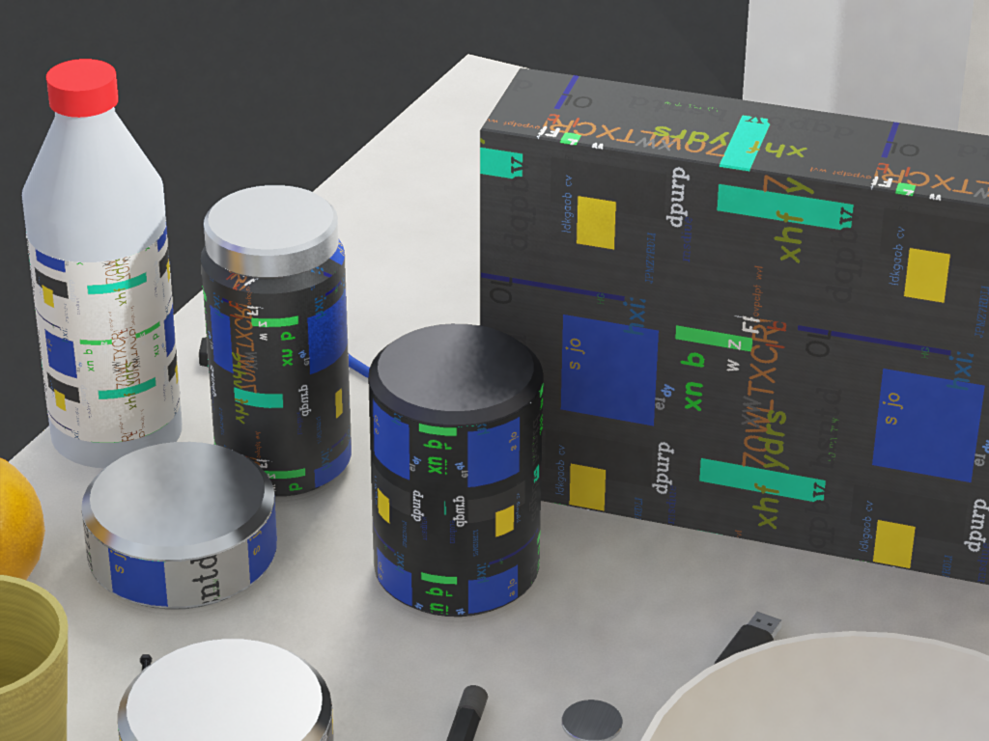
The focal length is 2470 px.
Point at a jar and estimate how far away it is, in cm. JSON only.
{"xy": [278, 334], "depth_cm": 108.8}
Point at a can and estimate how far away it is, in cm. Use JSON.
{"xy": [180, 525], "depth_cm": 107.1}
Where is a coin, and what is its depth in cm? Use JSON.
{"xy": [592, 721], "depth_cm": 101.8}
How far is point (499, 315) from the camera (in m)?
1.093
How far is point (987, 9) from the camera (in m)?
2.393
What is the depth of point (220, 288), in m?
1.084
